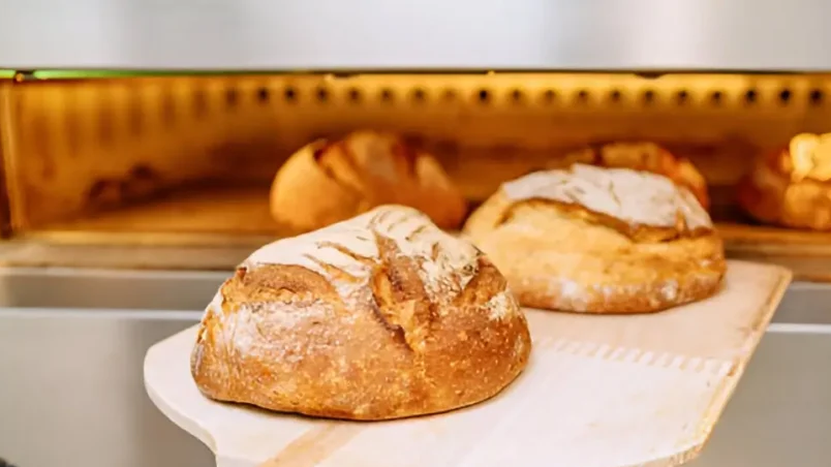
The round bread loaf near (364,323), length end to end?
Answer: ~235mm
